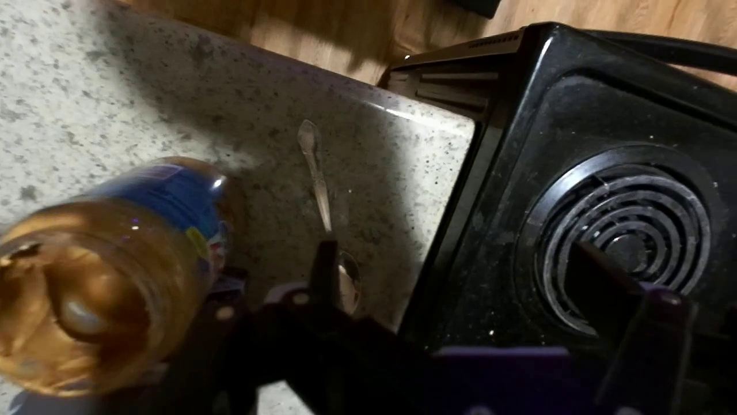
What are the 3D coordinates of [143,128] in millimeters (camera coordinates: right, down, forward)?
(-184, -64, 341)

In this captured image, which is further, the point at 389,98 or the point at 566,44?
the point at 389,98

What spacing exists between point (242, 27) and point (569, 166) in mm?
952

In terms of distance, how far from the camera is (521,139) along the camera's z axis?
1.078ft

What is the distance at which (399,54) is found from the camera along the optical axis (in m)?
1.101

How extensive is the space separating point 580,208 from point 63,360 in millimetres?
360

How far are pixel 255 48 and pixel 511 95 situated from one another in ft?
0.675

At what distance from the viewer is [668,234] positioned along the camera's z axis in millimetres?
360

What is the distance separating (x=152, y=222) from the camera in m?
0.223

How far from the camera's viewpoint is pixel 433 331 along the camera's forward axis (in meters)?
0.382

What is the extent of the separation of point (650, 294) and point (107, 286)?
8.82 inches

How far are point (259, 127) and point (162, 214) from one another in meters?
0.138

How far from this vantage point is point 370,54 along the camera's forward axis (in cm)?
109.4

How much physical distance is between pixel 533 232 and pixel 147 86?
33.5 centimetres

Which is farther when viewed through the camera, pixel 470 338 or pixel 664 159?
pixel 470 338

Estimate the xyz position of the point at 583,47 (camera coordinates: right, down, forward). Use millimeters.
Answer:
(152, -116, 305)

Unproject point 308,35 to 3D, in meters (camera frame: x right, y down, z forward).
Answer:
(-0.161, -0.437, 1.069)

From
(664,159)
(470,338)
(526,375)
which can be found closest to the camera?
(526,375)

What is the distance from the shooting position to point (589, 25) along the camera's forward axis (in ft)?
3.835

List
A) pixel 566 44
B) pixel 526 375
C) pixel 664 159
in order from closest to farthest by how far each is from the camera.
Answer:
pixel 526 375, pixel 566 44, pixel 664 159

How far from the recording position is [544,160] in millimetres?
339

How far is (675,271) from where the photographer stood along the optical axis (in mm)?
378

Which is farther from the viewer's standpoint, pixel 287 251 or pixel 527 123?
pixel 287 251
